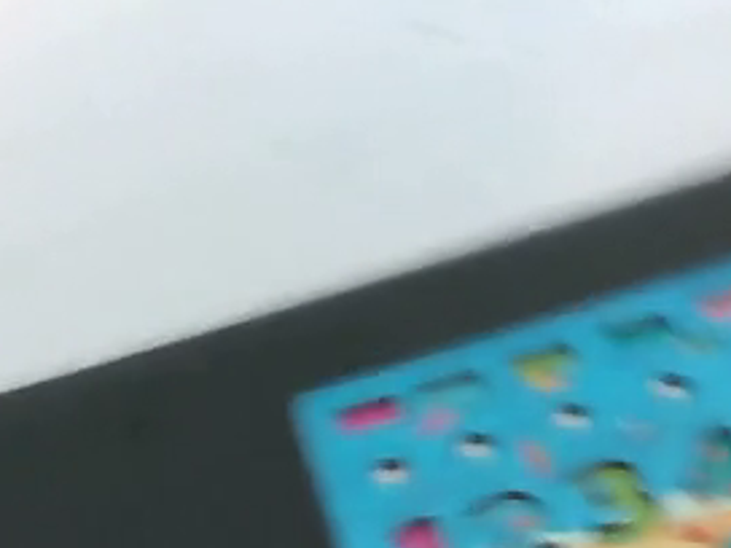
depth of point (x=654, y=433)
Point (x=654, y=433) sits about 60.5 centimeters away.
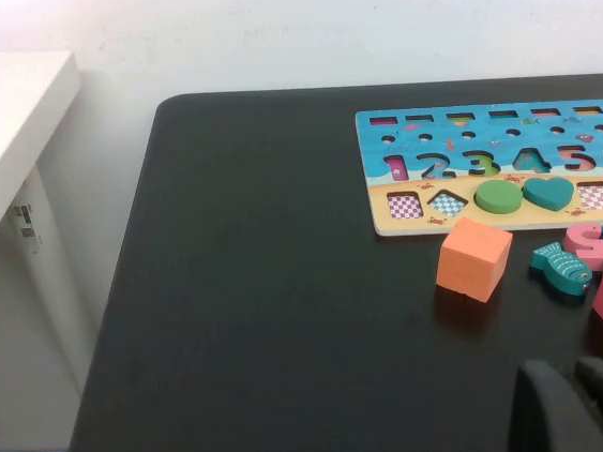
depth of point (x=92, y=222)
Point (x=92, y=222) sits about 76.1 centimeters away.
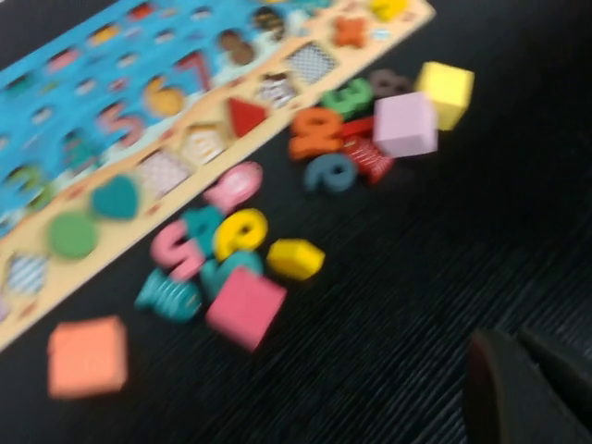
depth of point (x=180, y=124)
Point (x=180, y=124) sits about 46.4 centimeters away.
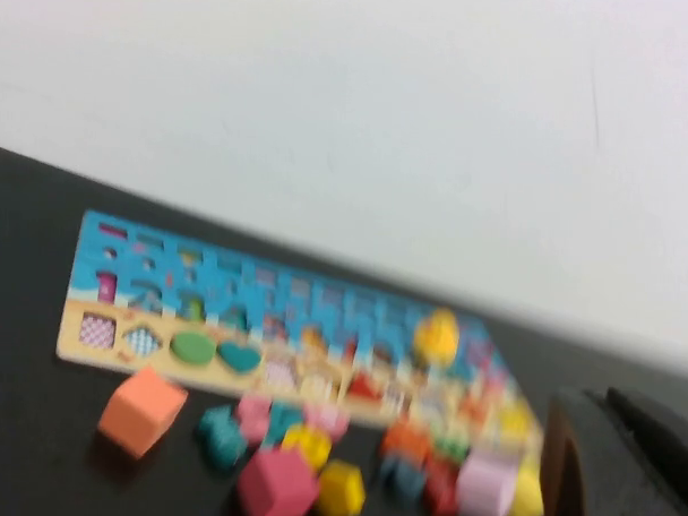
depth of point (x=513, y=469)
Point (x=513, y=469) sits about 53.9 centimeters away.
